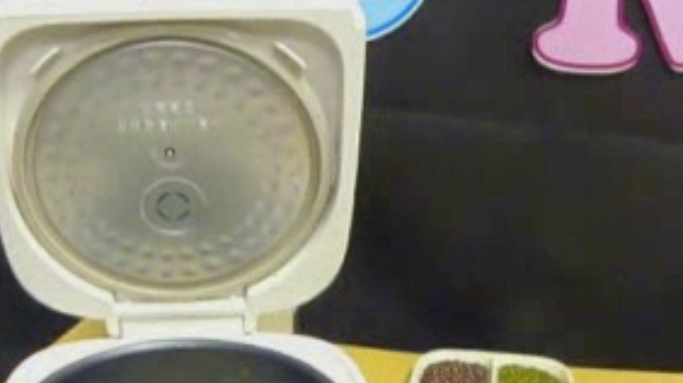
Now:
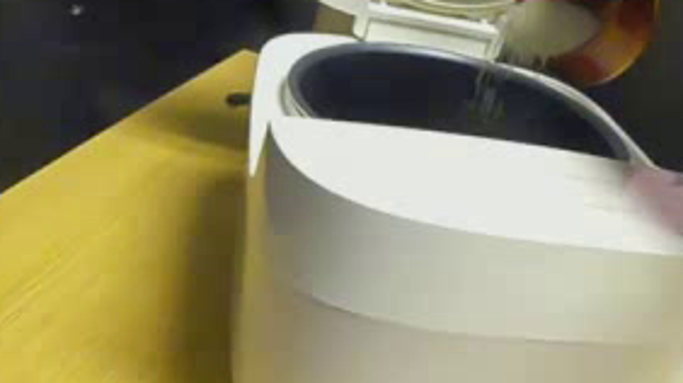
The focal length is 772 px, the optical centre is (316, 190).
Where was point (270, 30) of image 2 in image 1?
hidden
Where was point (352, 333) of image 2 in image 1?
out of view
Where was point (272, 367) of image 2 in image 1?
out of view
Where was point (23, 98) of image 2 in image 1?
out of view
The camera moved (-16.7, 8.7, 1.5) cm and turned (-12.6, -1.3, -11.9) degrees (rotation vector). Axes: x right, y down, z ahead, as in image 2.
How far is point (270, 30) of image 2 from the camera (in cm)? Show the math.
Match in image 1: hidden, so can't triangulate
Depth ≈ 90.7 cm
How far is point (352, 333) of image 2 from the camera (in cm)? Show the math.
Match in image 1: out of view, so can't triangulate
Depth ≈ 28.5 cm
